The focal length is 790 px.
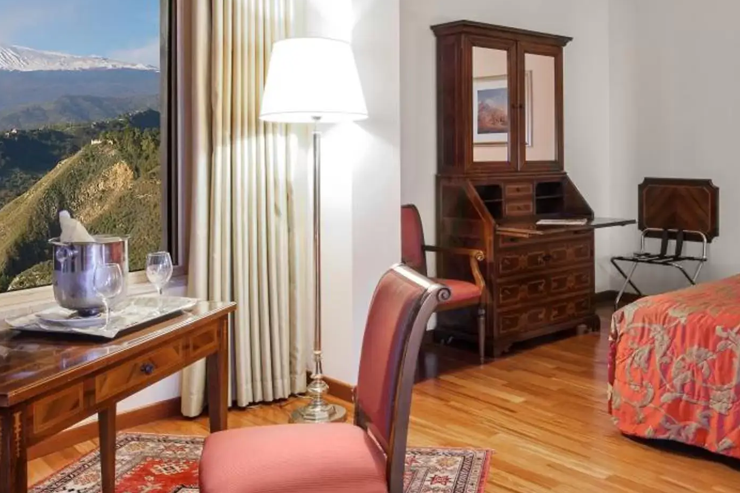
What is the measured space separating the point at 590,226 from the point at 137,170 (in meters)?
2.73

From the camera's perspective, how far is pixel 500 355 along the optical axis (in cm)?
475

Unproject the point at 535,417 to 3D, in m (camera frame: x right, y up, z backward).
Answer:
(0.79, -0.81, -3.69)

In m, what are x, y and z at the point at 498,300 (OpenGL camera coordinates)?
(0.78, -0.32, -4.69)

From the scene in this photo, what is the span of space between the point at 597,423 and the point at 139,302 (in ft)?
6.91

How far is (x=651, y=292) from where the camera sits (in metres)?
6.14

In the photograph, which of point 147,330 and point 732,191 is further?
point 732,191

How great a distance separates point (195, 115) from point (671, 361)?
8.00 ft

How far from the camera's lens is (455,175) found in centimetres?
499

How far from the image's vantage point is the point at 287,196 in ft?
13.6

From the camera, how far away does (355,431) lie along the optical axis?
2.23 meters

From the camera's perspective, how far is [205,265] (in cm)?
392

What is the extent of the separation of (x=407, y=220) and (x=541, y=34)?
65.8 inches

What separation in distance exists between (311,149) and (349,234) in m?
0.47

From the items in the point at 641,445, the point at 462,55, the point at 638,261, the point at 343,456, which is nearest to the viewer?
the point at 343,456

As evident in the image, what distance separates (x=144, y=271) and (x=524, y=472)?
2032 millimetres

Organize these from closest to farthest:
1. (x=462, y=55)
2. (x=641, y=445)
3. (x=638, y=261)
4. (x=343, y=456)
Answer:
(x=343, y=456)
(x=641, y=445)
(x=462, y=55)
(x=638, y=261)

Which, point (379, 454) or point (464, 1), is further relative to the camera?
point (464, 1)

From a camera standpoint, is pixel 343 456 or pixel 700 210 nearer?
pixel 343 456

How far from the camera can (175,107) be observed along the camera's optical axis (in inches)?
157

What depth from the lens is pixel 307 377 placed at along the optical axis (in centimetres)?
427

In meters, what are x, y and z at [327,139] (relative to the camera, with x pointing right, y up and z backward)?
(-0.20, 0.56, -4.12)

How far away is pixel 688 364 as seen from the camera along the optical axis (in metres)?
3.10
